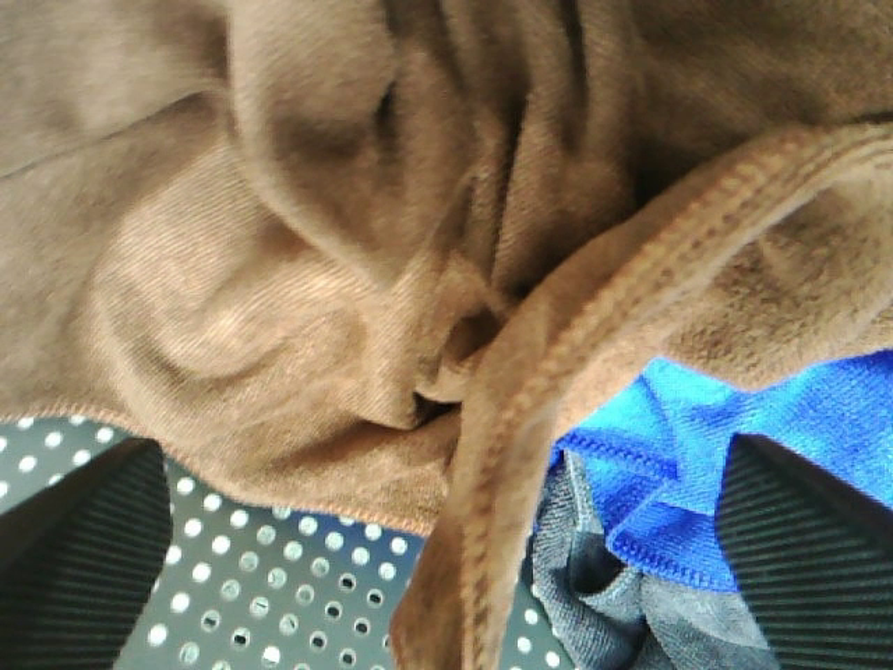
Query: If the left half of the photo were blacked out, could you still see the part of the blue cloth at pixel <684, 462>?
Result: yes
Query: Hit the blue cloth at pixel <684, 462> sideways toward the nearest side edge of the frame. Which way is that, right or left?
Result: right
